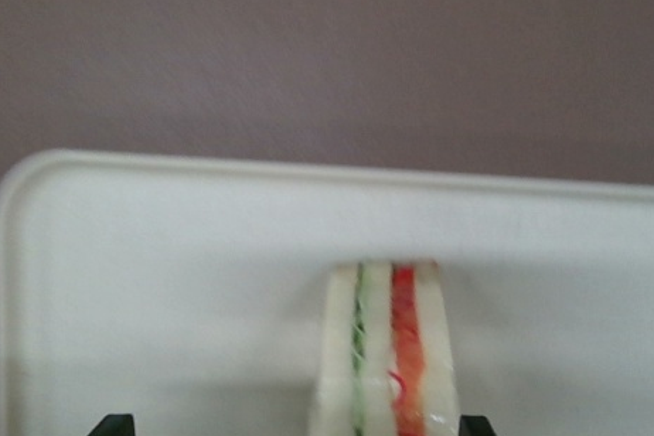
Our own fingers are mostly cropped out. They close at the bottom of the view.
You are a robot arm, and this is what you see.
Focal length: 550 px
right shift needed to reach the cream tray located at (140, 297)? No.
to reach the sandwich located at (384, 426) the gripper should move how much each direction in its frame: Right: 1.0 inches / down: 0.2 inches / forward: 0.3 inches.
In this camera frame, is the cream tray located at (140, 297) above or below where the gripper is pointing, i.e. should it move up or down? Up.
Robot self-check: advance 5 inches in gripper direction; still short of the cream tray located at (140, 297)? No.
